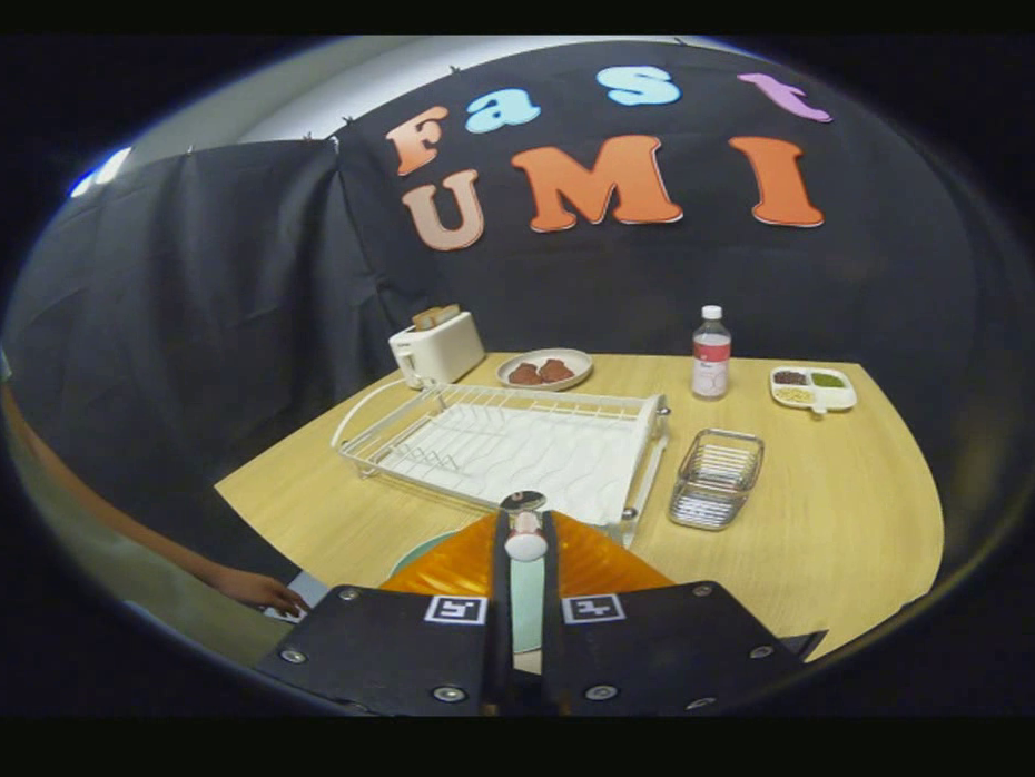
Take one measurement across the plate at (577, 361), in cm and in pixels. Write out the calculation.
True size ≈ 21.9 cm
Edge pixels: (498, 370), (591, 370)
Size in pixels = 591 - 498 = 93 px
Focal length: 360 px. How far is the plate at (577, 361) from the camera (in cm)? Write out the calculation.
Depth = focal length · true size / size in pixels = 360 · 21.9 / 93 = 84.8 cm
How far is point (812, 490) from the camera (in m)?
0.32
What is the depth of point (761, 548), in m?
0.28
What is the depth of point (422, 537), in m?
0.41
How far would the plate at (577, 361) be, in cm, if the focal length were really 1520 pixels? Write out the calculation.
Depth = focal length · true size / size in pixels = 1520 · 21.9 / 93 = 357.9 cm
